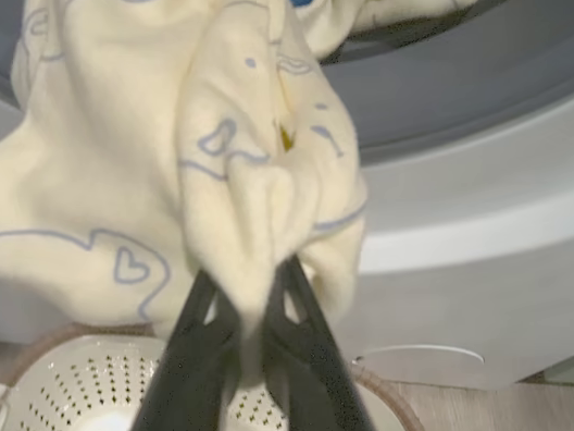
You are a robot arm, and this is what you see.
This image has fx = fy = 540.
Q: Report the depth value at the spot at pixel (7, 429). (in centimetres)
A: 34.6 centimetres
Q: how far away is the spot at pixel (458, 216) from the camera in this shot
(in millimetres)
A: 277 millimetres
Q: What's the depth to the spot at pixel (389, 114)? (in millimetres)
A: 237 millimetres
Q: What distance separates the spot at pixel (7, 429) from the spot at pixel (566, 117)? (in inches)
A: 14.6 inches
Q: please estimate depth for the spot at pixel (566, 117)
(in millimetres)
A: 216 millimetres
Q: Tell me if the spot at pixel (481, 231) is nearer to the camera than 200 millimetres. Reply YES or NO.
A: NO
